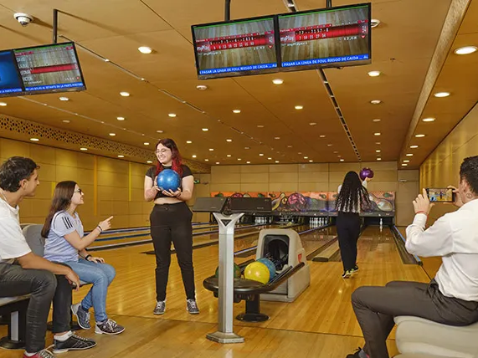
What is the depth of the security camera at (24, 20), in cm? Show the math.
Edges: (14, 14), (30, 23)
Physical span ≈ 16.8 cm
Apparent span = sqrt((30 - 14)^2 + (23 - 14)^2) = 18 px
Focal length ≈ 460 px
Distance from the camera = focal length * physical span / apparent span = 460 * 16.8 / 18 = 429.3 cm
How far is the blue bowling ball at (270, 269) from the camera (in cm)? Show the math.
Edges: (258, 258), (272, 279)
Physical span ≈ 20.1 cm
Apparent span = sqrt((272 - 258)^2 + (279 - 258)^2) = 25 px
Distance from the camera = focal length * physical span / apparent span = 460 * 20.1 / 25 = 369.8 cm
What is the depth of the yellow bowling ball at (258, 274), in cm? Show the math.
Edges: (244, 269), (270, 276)
Physical span ≈ 20.7 cm
Apparent span = sqrt((270 - 244)^2 + (276 - 269)^2) = 27 px
Distance from the camera = focal length * physical span / apparent span = 460 * 20.7 / 27 = 352.7 cm
